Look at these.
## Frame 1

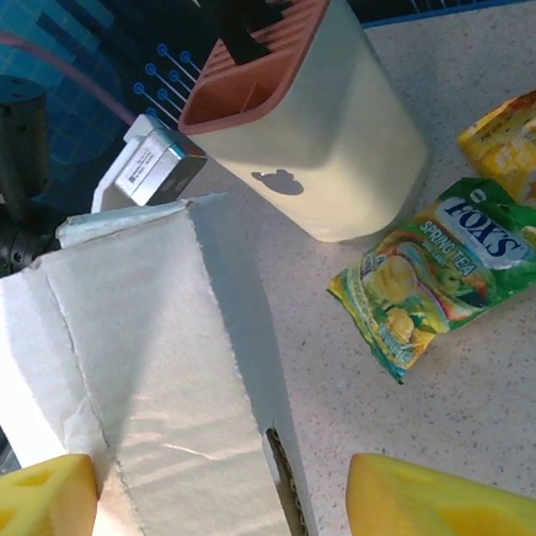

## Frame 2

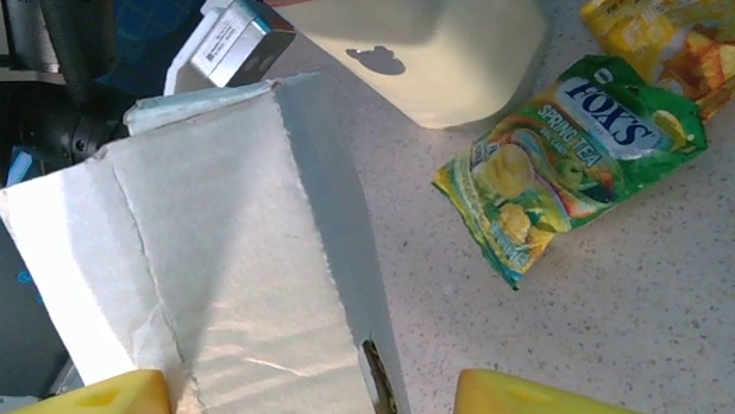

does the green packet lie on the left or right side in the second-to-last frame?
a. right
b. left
a

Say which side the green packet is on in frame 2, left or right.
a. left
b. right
b

